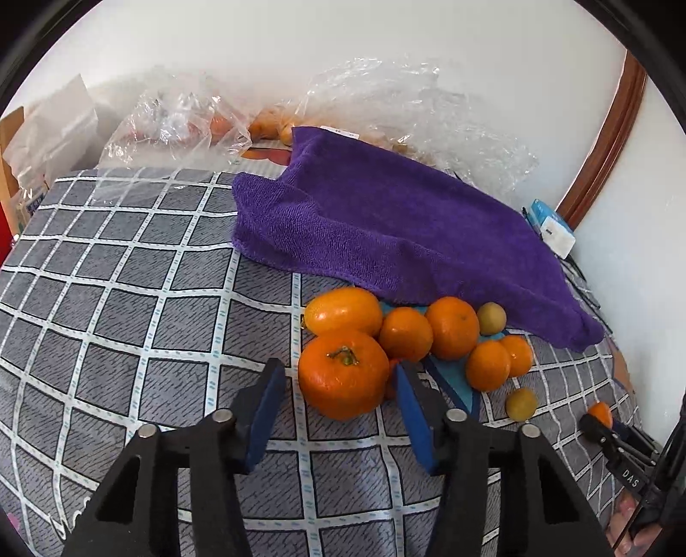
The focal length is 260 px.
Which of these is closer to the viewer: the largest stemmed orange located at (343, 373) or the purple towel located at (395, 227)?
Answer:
the largest stemmed orange
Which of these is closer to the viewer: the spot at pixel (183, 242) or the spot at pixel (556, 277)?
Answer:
the spot at pixel (183, 242)
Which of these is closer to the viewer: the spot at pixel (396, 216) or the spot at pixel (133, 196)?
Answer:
the spot at pixel (133, 196)
